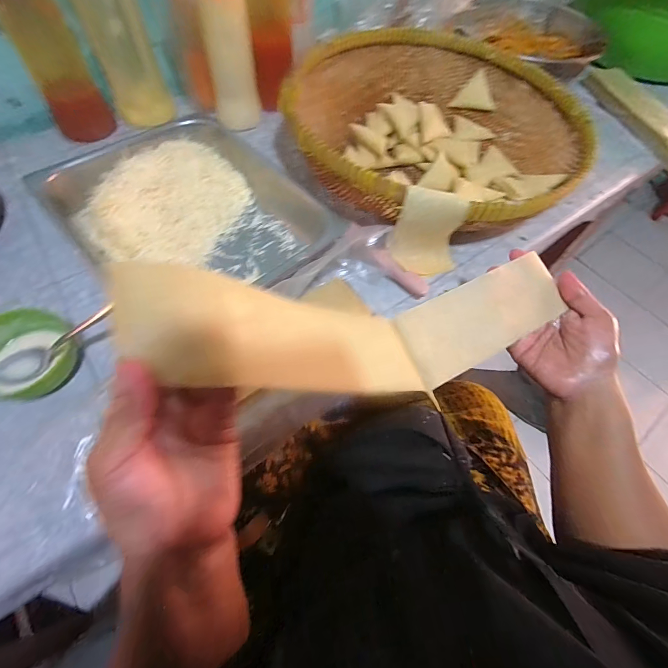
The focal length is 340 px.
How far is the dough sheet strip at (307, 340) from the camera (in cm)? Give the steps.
Opposite edges: (113, 325), (567, 309)
Actual size ≈ 34.1 cm
Size in the image = √((567 − 113)² + (325 − 309)²) = 454 px
Distance = focal length × actual size / size in the image = 340 × 34.1 / 454 = 25.5 cm
